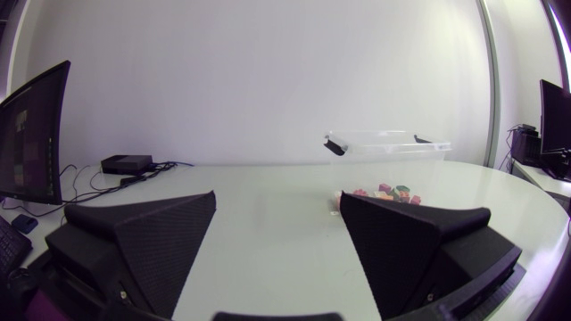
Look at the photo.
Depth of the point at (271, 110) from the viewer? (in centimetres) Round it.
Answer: 77 cm
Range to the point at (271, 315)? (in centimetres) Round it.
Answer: 19 cm
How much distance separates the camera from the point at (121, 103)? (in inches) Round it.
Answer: 29 in
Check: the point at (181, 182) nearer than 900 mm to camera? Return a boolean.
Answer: true
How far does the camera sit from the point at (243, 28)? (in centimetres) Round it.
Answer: 70 cm
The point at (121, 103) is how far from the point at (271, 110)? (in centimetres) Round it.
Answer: 72 cm
